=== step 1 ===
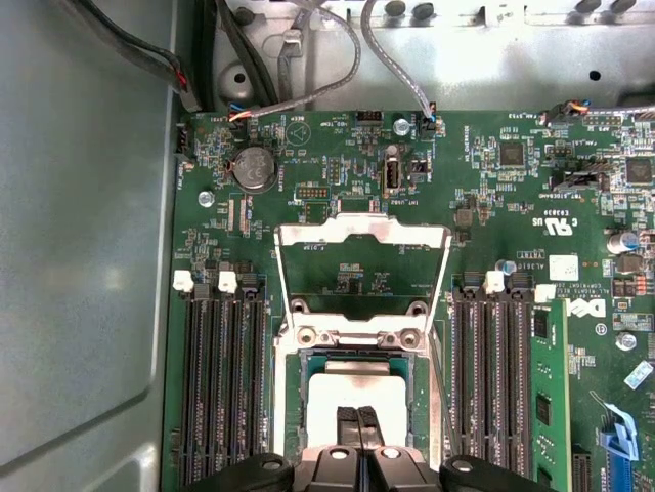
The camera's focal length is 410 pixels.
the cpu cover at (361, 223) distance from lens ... 14 cm
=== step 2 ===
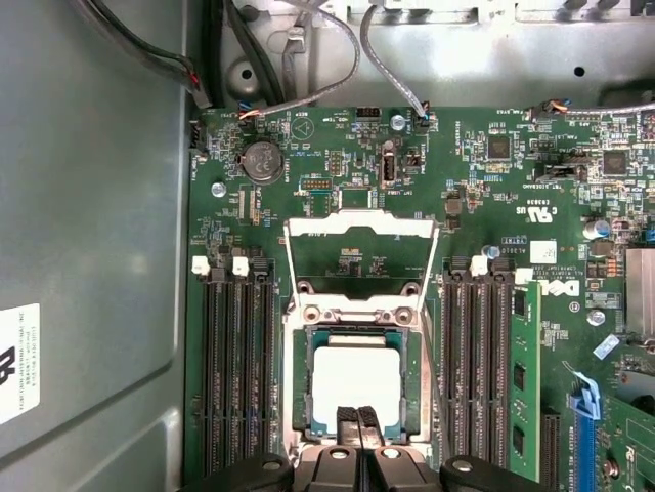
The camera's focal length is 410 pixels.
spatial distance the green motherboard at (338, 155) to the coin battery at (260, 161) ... 4 cm
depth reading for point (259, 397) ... 21 cm
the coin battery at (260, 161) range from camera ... 21 cm
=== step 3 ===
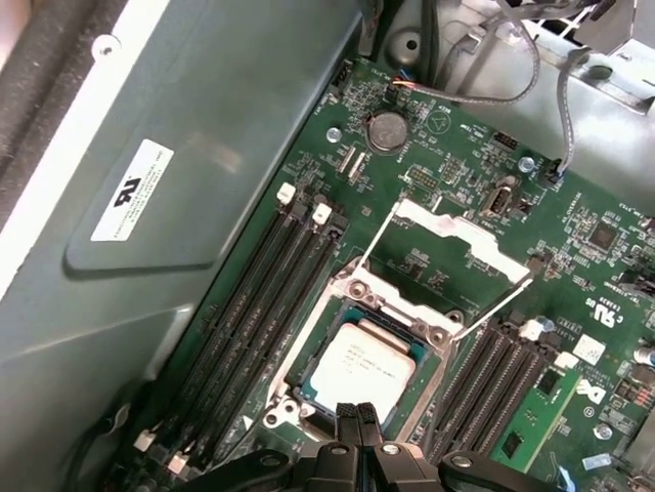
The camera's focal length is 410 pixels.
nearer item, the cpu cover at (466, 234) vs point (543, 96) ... the cpu cover at (466, 234)
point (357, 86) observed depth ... 22 cm
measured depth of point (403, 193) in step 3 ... 21 cm
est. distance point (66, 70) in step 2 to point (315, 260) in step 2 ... 13 cm
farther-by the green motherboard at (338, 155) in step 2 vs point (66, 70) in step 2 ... 9 cm
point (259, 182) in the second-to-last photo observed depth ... 21 cm
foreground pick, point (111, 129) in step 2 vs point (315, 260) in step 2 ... point (111, 129) in step 2
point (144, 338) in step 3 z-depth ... 19 cm
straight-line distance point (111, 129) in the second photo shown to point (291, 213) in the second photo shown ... 9 cm
